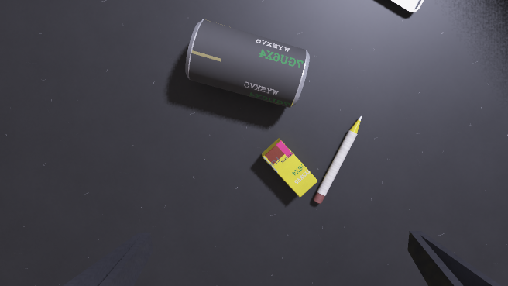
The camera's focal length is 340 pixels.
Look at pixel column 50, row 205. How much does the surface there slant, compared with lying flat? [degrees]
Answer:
approx. 0 degrees
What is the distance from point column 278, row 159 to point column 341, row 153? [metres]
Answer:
approx. 0.080 meters
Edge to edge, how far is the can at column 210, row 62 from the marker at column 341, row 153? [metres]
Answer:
approx. 0.080 meters
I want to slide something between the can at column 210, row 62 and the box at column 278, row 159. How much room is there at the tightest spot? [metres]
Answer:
approx. 0.039 meters
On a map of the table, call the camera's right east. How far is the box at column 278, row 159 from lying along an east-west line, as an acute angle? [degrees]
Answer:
approx. 48 degrees
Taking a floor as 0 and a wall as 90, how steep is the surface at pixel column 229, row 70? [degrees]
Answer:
approx. 25 degrees
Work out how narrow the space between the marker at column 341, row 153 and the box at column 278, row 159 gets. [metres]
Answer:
approx. 0.012 meters
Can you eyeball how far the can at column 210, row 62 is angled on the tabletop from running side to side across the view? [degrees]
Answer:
approx. 15 degrees
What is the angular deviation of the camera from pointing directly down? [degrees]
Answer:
approx. 7 degrees
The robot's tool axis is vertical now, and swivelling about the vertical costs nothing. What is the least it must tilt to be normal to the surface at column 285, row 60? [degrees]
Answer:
approx. 21 degrees
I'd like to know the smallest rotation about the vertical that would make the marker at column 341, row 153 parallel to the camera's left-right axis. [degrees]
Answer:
approx. 63 degrees
